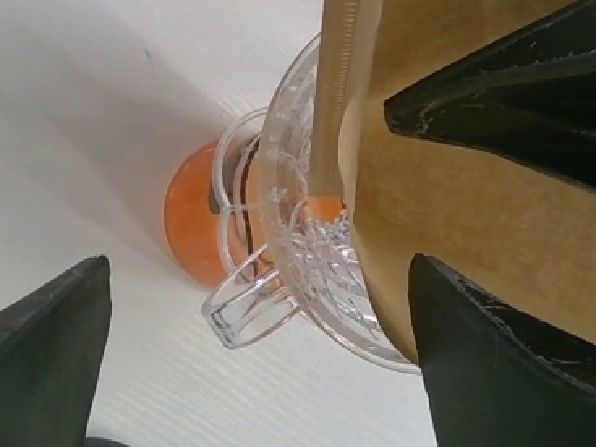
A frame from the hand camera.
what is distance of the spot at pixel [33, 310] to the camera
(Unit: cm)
approx. 10.7 centimeters

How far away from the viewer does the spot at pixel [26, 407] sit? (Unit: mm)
approx. 97 millimeters

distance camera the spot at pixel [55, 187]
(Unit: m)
approx. 0.334 meters

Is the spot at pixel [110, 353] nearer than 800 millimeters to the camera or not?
yep

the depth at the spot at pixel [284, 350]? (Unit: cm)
approx. 37.8 centimeters

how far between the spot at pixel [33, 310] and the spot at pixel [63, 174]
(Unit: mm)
approx. 247 millimeters

